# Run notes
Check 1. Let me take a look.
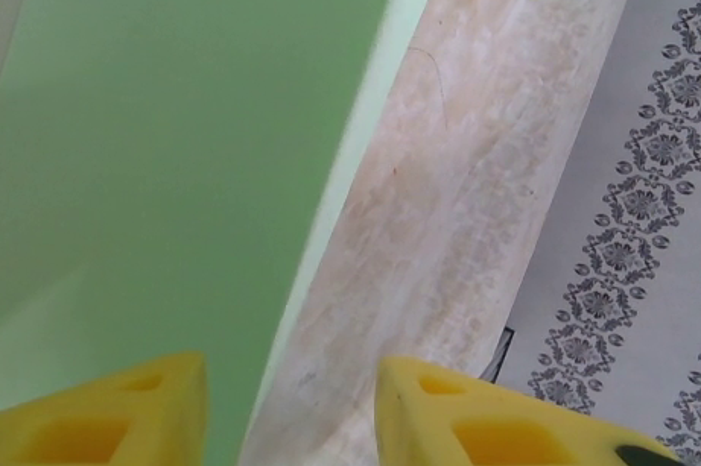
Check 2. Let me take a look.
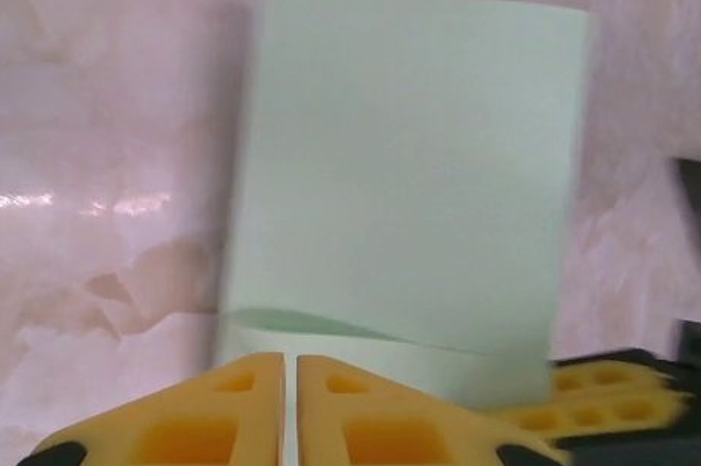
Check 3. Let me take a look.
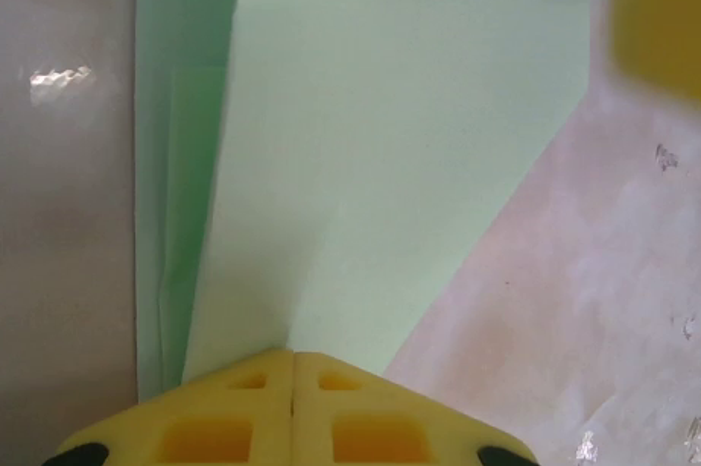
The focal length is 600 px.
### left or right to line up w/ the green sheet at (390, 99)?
Right.

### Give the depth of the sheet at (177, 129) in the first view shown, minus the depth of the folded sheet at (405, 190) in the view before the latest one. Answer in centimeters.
-5.2 cm.

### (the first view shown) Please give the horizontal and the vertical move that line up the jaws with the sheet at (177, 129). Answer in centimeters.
2.3 cm to the left, 2.7 cm up.

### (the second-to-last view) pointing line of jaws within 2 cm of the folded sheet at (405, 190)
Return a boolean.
False

